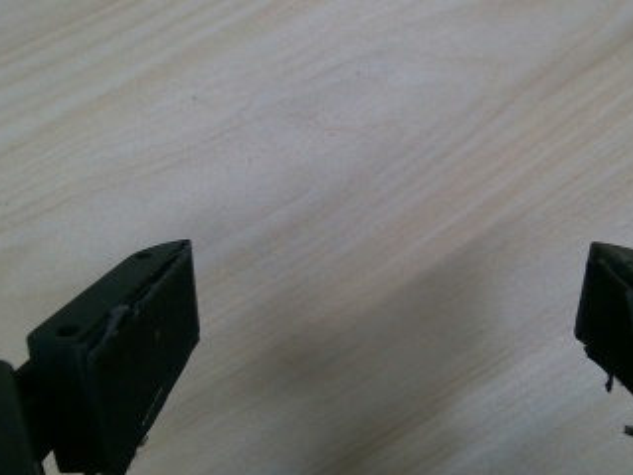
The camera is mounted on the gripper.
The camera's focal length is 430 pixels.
(1) Estimate, in the real 3D scene, the distance from the spot at column 450, row 210 to the spot at column 357, row 131.
Solution: 0.039 m
(2) What's the depth of the spot at column 527, row 363 in this frame?
Solution: 0.124 m
(3) How far into the scene is the spot at column 357, row 131, counting from the camera?
Solution: 0.137 m
(4) Depth estimate for the spot at column 212, row 248, please.
Solution: 0.136 m
(5) please estimate depth for the spot at column 525, row 327
Solution: 0.125 m
(6) What's the distance to the spot at column 382, row 390 from the camera position?
Solution: 0.126 m
